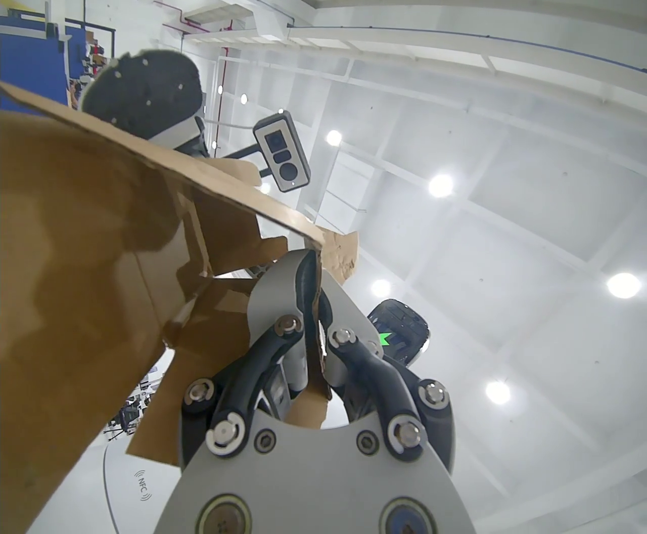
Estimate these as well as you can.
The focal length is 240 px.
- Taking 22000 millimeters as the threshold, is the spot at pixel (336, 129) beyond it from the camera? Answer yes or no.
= no
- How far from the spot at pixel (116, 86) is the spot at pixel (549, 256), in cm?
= 798.3
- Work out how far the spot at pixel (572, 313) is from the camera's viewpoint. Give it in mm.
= 5390
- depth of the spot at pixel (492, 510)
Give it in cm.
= 662.6
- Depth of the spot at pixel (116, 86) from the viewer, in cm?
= 9.6
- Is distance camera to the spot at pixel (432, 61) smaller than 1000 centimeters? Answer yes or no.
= yes
